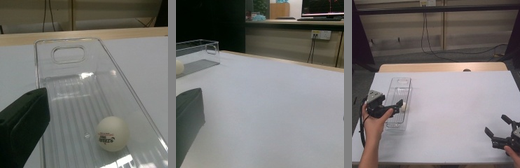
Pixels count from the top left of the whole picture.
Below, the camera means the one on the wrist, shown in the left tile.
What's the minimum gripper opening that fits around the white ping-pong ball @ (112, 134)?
It measures about 3.6 centimetres.
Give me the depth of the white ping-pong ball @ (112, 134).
Depth: 16.5 centimetres.
